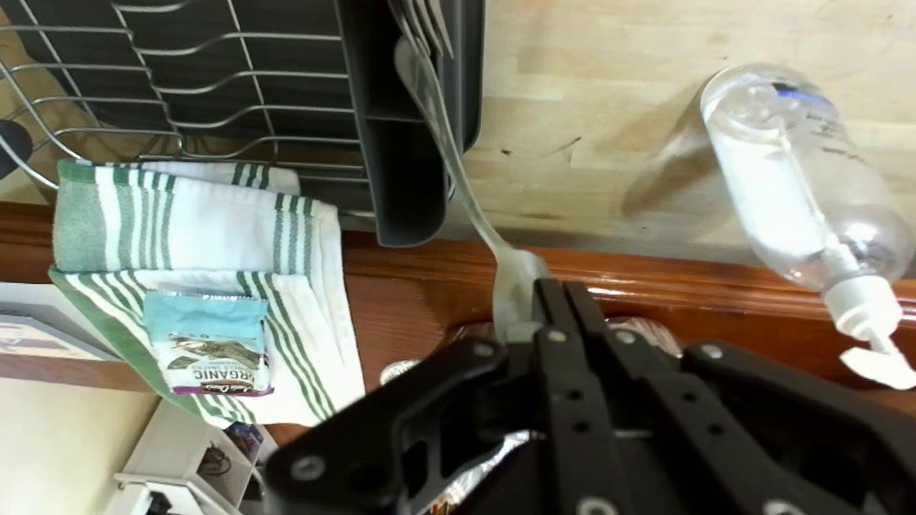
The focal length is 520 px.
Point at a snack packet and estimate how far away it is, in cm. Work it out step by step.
Location: (210, 343)
Edge pixels: (150, 341), (268, 345)
Size in the image = √((268 - 150)² + (345 - 341)²) = 118 px
Physical size ≈ 9.2 cm
Depth = focal length · physical size / size in the image = 520 · 9.2 / 118 = 40.5 cm
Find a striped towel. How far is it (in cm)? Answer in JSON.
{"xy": [207, 222], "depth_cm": 41.7}
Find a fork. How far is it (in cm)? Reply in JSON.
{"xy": [431, 23], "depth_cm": 26.9}
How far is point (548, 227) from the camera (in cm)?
57.4
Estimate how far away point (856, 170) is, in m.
0.334
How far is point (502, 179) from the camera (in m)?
0.531
